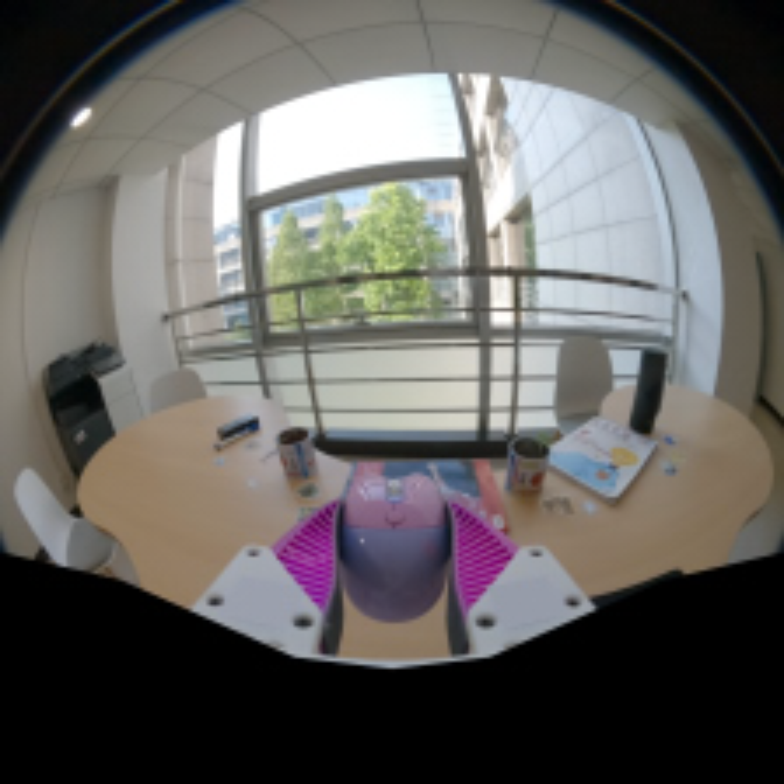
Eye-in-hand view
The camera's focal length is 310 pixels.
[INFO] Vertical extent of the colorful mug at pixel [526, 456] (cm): 8.4
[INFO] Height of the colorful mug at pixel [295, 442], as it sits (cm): 8.2
